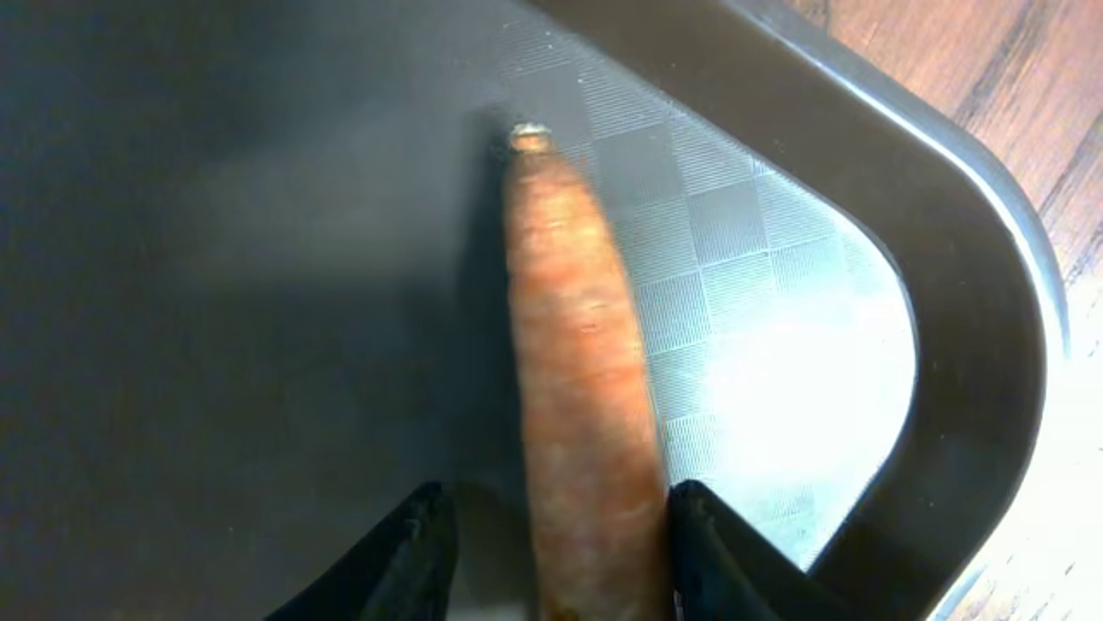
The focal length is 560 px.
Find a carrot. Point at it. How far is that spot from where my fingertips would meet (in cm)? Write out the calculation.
Where the fingertips would meet: at (549, 510), depth ≈ 9.5 cm
Carrot: at (595, 476), depth ≈ 8.2 cm
Ahead = object depth - fingertip depth = 8.2 - 9.5 = -1.3 cm
Right of the fingertips ≈ 0.7 cm
Down from the fingertips ≈ -1.0 cm
Total distance = √(ahead² + right² + down²) = √((-1.3)² + 0.7² + (-1.0)²) = 1.8 cm
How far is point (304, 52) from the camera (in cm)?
8.8
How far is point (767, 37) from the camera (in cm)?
7.6
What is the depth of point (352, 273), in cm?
9.5
